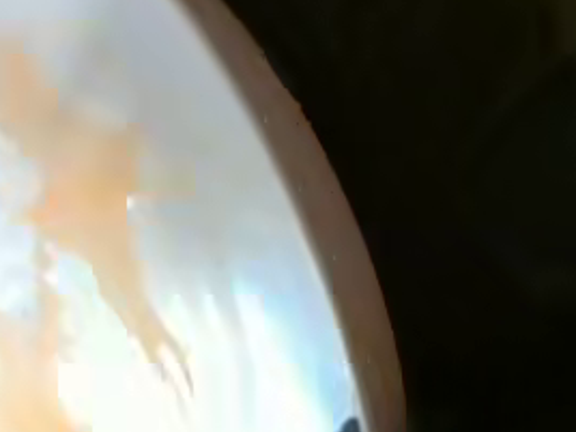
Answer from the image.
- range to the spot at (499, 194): 8.5cm
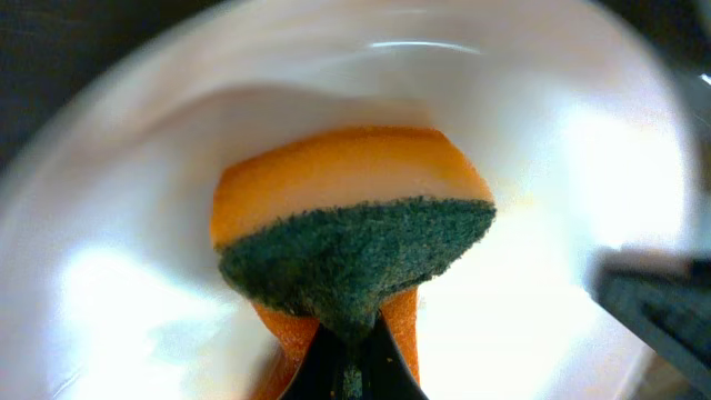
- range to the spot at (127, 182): 7.9cm
